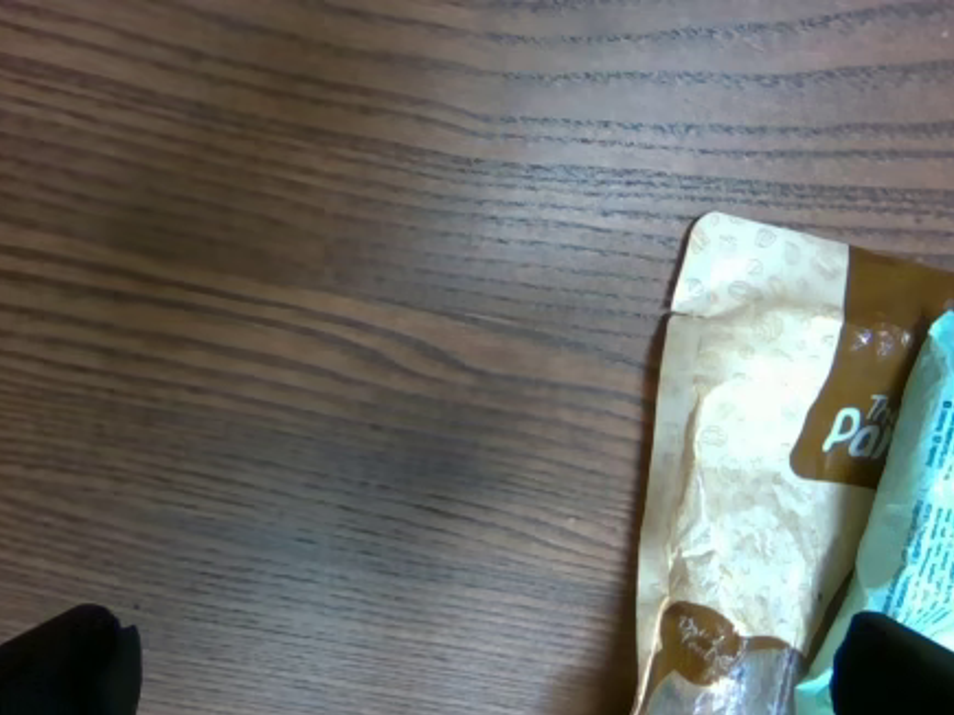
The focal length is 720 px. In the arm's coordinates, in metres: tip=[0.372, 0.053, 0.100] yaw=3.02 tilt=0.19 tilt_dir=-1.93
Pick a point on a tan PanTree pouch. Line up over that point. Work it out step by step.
Tan PanTree pouch: pixel (803, 316)
Spot straight below the gripper: (446, 414)
Error right in the image ≈ 0.094 m
Error up in the image ≈ 0.030 m
Image right, in the arm's axes = (cos(yaw), sin(yaw)) = (cos(3.02), sin(3.02)) = (-0.993, 0.121)
Image up, in the arm's axes = (-sin(yaw), cos(yaw)) = (-0.121, -0.993)
Move = error right * image right + error up * image up = 0.094 * (-0.993, 0.121) + 0.030 * (-0.121, -0.993) = (-0.097, -0.018) m
Goal = tip + move = (0.372, 0.053) + (-0.097, -0.018) = (0.275, 0.035) m
Distance to move = sqrt((-0.097)^2 + (-0.018)^2) = 0.099 m
Lined up to begin with (within 0.02 m)? 0.099 >= 0.02, so no
